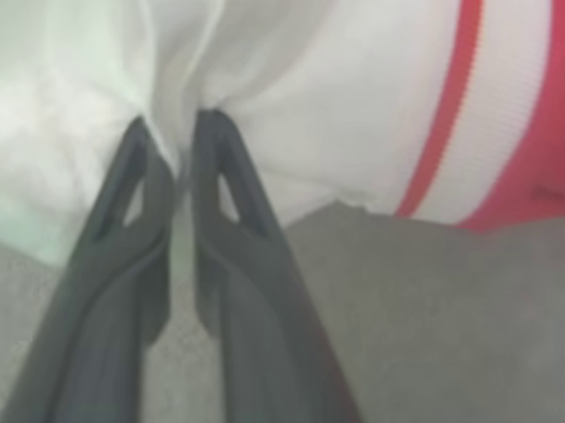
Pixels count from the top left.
<question>depth from camera for the surface at (x=520, y=384)</question>
<answer>About 8.6 inches</answer>
<question>What is the distance between the camera and the surface at (x=541, y=251)?</question>
<answer>About 9.1 inches</answer>
<question>the depth at the surface at (x=319, y=230)?</question>
<answer>About 9.7 inches</answer>
<question>Find the distance between the surface at (x=454, y=344) and the camera.</question>
<answer>About 8.9 inches</answer>
<question>Camera distance of the surface at (x=367, y=229)?</question>
<answer>About 9.6 inches</answer>
<question>What distance is there between the surface at (x=367, y=229) and the surface at (x=319, y=230)?</question>
<answer>About 0.6 inches</answer>
<question>Is the surface at (x=7, y=325) more than 6 inches from where the picture was taken? (yes/no)</question>
<answer>Yes</answer>
<question>what is distance between the surface at (x=7, y=325) and the surface at (x=541, y=251)</question>
<answer>About 7.3 inches</answer>
